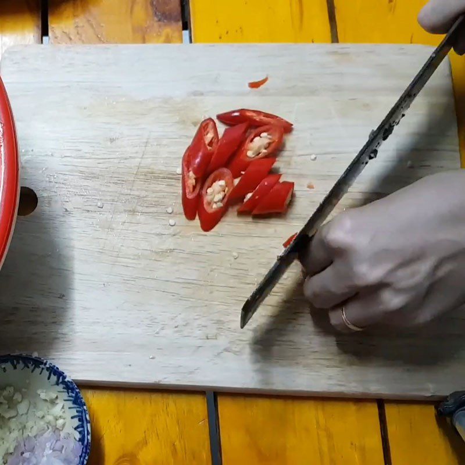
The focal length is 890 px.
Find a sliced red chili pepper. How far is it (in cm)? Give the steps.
Position in the image: (253, 118)
Edge pixels: (216, 115), (292, 123)
Apparent span = √((292 − 216)² + (123 − 115)²) = 76 px
Real span ≈ 4.7 cm
Distance from the camera = focal length × real span ÷ apparent span = 890 × 4.7 ÷ 76 = 55.0 cm
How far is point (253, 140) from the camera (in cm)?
54.8
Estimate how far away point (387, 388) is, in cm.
51.3
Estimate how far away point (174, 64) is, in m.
0.569
